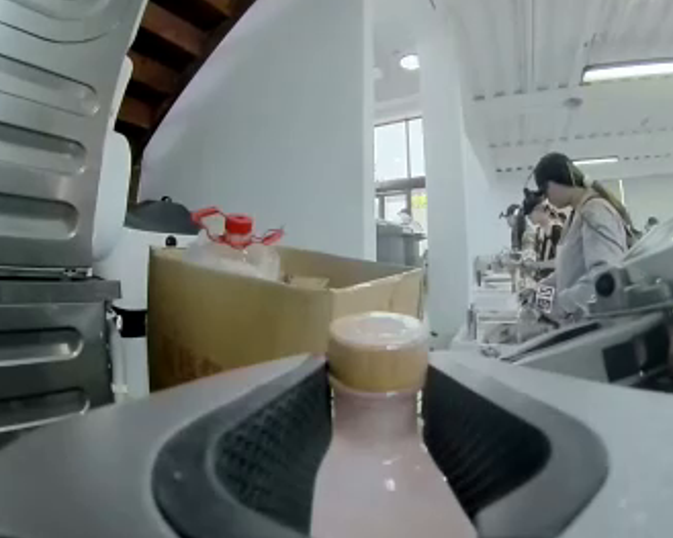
From where this photo was taken, how far away is the spot at [101, 205]? Answer in a sentence.
=> The camera is separated from the spot at [101, 205] by 44.6 centimeters.
Let me know the depth of the spot at [324, 430]. Answer in a sentence.
=> Looking through the camera, the spot at [324, 430] is about 11.2 centimeters away.
I'd like to know which is nearer the camera: the spot at [561, 23] or the spot at [350, 74]. Answer in a sentence.
=> Between the spot at [561, 23] and the spot at [350, 74], the one closer to the camera is the spot at [350, 74].
